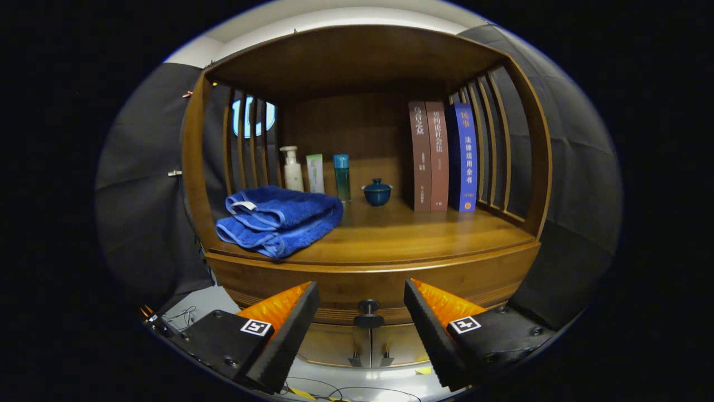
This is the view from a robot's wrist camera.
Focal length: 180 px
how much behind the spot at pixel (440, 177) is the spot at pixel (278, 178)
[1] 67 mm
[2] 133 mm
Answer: [2]
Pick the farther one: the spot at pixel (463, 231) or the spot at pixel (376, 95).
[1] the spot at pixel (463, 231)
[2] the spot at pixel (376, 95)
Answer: [2]
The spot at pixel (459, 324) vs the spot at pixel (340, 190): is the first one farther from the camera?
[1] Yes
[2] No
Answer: [2]
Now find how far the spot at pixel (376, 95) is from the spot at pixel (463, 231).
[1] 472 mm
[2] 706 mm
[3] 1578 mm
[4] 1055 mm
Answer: [1]
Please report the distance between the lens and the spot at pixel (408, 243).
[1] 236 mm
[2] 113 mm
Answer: [1]
